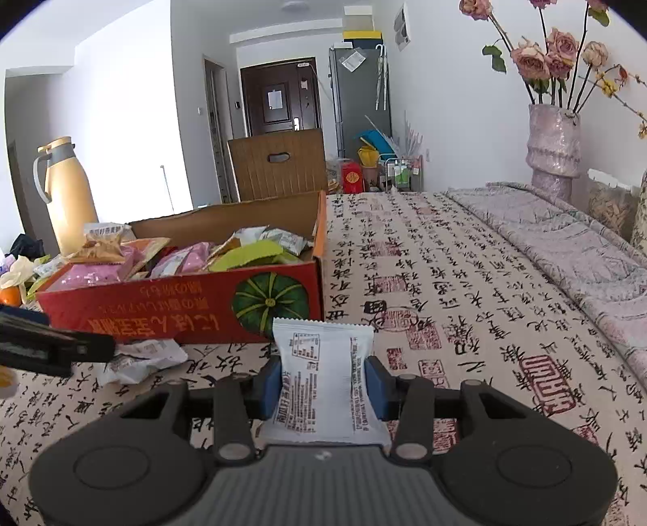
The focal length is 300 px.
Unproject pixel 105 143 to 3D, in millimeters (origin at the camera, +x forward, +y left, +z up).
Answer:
(2200, 2255, 1533)

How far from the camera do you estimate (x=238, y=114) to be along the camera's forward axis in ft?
12.509

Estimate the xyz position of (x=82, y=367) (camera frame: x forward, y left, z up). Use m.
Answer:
(0.218, 0.239, -0.074)

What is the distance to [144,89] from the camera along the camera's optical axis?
197.7 centimetres

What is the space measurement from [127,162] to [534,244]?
128.46 inches

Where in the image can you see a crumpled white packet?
[138, 360]

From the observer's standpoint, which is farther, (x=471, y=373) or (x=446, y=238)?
(x=446, y=238)

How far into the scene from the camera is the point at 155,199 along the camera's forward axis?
256.6cm

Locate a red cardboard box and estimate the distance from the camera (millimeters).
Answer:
(162, 300), 216 millimeters

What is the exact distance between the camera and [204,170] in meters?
2.862

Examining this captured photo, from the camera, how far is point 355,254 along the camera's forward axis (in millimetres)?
375

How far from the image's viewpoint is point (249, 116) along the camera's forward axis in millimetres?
4045

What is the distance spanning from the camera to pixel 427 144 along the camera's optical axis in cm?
167.7

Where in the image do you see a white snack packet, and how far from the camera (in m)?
(322, 376), 0.130 m

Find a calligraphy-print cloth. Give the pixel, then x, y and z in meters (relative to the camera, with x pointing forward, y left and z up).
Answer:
[445,291], at (0.283, -0.120, 0.000)

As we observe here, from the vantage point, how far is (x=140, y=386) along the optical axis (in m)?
0.201

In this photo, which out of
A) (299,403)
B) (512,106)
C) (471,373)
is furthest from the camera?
(512,106)

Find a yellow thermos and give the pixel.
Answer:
(67, 202)

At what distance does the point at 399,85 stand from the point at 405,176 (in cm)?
104.2

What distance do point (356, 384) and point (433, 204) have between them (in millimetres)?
534

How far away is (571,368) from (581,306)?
3.89 inches

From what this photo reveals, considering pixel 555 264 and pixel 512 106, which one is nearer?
pixel 555 264
